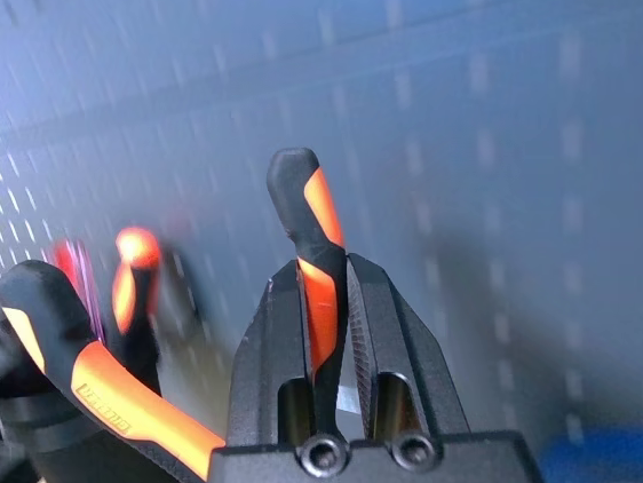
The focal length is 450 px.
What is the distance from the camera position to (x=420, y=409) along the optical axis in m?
0.077

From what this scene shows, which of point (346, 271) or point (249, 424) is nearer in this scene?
point (249, 424)

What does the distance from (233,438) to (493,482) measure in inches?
1.57

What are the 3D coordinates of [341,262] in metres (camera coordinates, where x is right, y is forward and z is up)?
(0.005, 0.120, -0.006)

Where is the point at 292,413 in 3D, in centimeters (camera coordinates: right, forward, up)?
(-0.5, 8.2, -3.2)

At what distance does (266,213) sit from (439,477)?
17.1cm

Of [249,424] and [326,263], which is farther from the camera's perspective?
[326,263]

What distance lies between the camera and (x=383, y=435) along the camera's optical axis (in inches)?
3.50

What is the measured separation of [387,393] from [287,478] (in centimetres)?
3.1

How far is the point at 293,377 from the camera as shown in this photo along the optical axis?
0.271ft

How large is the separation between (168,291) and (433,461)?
0.249 meters

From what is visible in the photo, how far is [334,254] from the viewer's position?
11.9 cm

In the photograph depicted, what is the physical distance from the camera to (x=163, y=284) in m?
0.283

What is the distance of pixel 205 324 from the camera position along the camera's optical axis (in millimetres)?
282

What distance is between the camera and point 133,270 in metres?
0.240

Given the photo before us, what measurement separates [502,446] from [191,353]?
27.1 centimetres

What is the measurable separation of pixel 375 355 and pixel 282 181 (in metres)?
0.050

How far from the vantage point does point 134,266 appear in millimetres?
240

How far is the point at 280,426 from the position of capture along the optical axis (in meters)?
0.076

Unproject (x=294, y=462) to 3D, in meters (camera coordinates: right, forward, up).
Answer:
(-0.004, 0.062, -0.031)
